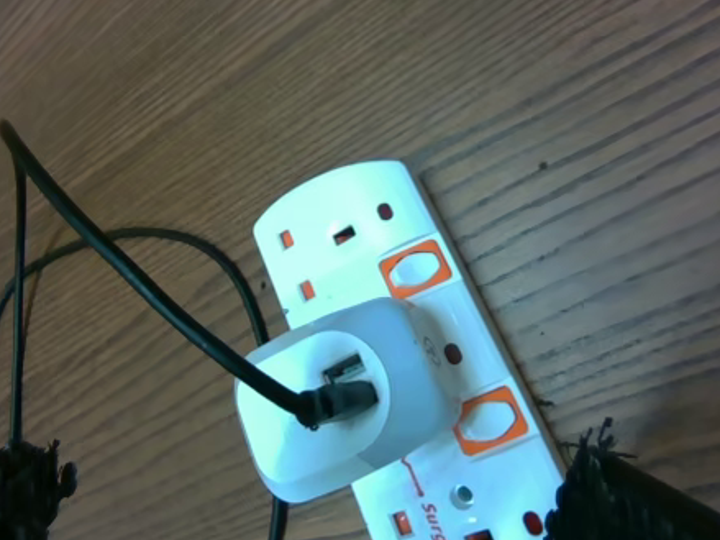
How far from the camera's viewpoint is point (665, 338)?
175mm

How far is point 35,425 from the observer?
28.9 centimetres

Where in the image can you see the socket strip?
(320,215)

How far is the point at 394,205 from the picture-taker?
192 millimetres

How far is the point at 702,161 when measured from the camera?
0.18 m

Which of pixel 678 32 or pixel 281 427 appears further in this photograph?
pixel 678 32

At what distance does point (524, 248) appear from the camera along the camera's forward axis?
19.5cm

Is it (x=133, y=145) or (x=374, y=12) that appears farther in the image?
(x=133, y=145)

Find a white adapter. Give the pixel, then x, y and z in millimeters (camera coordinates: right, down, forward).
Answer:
(409, 401), at (13, 36, 147)

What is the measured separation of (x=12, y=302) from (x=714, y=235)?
1.159 feet

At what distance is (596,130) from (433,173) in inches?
2.27

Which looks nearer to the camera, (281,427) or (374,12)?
(281,427)

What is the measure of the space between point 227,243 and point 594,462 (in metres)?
0.19

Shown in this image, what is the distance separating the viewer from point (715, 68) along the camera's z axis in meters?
0.18

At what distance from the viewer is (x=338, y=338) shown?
0.15 meters

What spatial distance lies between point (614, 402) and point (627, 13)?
132mm

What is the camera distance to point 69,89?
0.31m

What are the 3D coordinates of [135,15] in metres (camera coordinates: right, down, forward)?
(-0.128, -0.145, 0.293)

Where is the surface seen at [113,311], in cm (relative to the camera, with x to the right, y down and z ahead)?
(-13.2, 2.2, 27.3)
